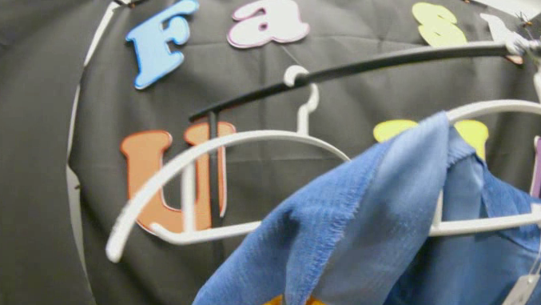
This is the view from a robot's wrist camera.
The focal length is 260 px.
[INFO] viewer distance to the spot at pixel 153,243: 53.1 cm
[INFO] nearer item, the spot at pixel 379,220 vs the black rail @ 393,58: the spot at pixel 379,220
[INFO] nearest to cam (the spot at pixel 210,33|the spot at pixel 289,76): the spot at pixel 289,76
